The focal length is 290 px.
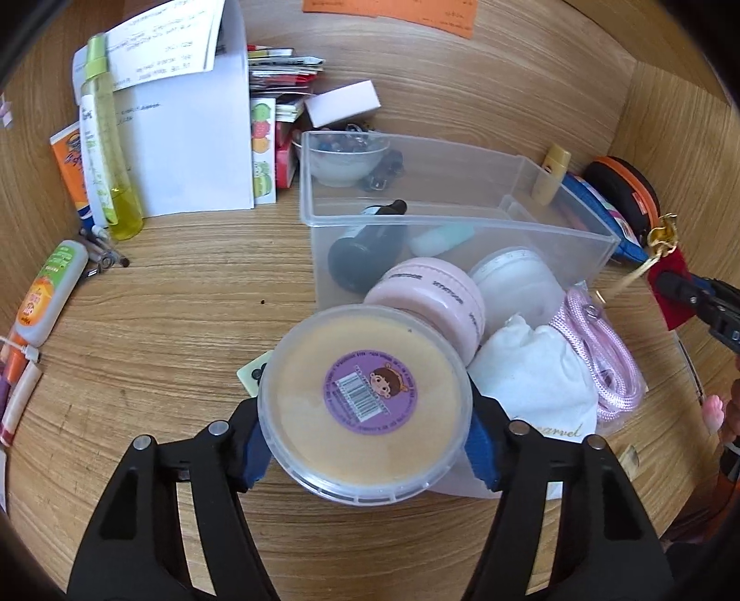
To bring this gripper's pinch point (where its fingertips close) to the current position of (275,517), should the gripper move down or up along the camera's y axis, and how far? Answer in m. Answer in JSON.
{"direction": "down", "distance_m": 0.063}

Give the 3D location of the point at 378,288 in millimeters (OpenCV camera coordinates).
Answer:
(4, -5, 130)

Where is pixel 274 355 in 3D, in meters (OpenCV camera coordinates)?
(-0.030, 0.018, 0.086)

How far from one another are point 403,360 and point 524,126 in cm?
41.5

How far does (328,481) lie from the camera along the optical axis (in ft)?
0.209

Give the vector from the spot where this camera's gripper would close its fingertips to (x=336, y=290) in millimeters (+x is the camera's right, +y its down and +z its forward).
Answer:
(-19, -40, 31)

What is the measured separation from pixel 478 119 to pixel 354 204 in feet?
0.742

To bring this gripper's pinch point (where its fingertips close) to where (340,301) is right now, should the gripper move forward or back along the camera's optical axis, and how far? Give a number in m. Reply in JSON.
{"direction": "forward", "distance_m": 0.040}

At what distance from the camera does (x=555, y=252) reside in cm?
16.9

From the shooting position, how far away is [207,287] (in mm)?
179

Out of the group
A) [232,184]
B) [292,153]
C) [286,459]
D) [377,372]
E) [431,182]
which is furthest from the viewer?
[431,182]

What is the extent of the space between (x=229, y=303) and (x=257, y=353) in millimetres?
46

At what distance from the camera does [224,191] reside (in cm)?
23.5

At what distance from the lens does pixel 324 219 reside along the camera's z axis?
0.400 feet

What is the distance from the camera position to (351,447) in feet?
0.234

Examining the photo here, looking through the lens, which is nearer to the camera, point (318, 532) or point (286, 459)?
point (286, 459)

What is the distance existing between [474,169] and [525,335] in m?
0.224

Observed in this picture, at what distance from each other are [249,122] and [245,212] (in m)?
0.089

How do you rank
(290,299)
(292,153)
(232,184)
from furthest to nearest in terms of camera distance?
(292,153), (232,184), (290,299)

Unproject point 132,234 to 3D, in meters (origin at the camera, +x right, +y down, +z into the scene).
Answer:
(-0.238, -0.065, 0.206)

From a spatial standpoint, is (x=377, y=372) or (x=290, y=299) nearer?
(x=377, y=372)

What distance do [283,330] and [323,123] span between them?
21.0cm

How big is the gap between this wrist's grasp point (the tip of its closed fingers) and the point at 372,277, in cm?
5.4

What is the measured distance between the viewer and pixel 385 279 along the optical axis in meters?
0.131

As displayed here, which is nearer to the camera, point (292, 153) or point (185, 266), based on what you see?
point (185, 266)

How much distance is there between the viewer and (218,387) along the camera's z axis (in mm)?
134

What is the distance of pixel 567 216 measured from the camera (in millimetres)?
227
